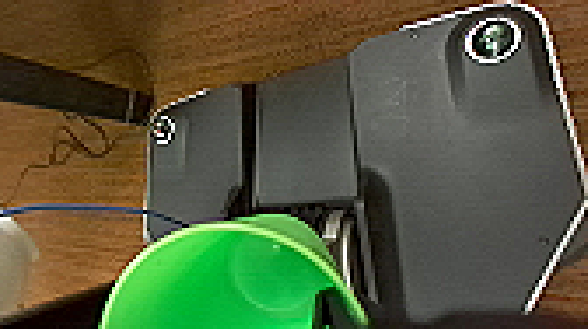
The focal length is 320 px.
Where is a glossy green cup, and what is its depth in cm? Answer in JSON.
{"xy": [232, 285], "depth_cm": 17.2}
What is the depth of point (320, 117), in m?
0.511
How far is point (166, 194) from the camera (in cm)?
59.4
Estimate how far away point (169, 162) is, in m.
0.601
